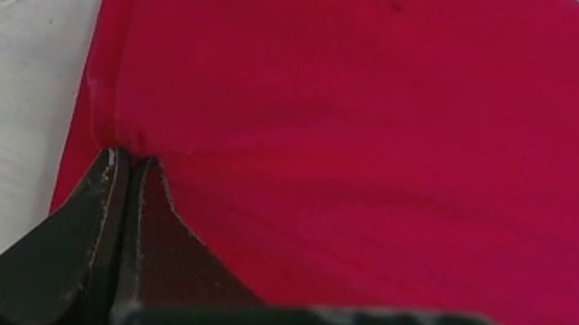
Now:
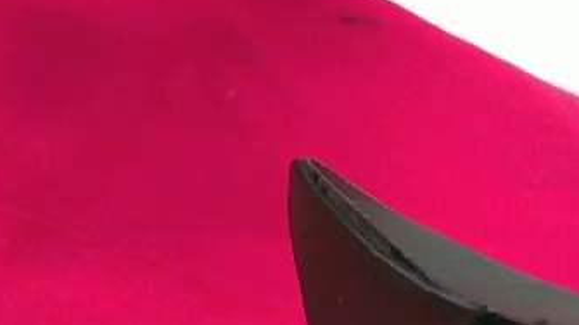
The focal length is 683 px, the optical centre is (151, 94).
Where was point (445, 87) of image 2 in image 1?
out of view
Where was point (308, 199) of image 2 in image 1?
on the gripper
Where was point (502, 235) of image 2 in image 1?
out of view
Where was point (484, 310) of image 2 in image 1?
on the gripper
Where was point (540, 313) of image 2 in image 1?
on the gripper
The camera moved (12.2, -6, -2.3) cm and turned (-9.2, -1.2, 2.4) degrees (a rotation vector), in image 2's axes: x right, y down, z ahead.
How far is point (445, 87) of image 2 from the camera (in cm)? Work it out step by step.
Same point in image 1: out of view, so can't triangulate
Depth ≈ 21.8 cm
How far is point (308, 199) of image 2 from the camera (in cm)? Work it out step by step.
Same point in image 1: it moves with the camera, so can't triangulate
Depth ≈ 13.0 cm
